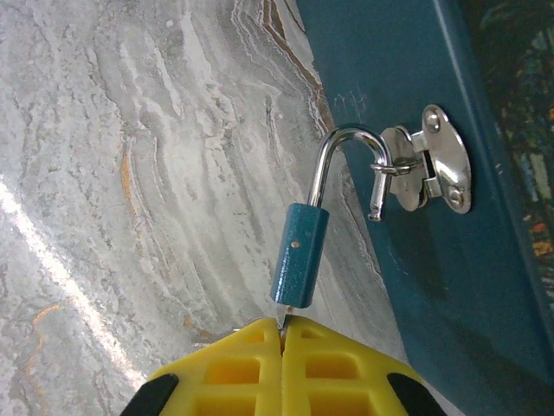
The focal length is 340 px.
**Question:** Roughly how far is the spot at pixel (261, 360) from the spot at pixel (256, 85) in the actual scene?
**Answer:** About 0.097 meters.

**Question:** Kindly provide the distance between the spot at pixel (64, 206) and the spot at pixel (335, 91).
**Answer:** About 0.103 meters.

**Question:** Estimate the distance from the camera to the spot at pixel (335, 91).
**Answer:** About 0.118 meters.

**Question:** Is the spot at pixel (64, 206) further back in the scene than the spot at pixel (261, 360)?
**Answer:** Yes.

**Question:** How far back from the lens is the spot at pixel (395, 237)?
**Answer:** About 0.107 meters.

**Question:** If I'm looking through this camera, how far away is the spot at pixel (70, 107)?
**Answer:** About 0.119 meters.

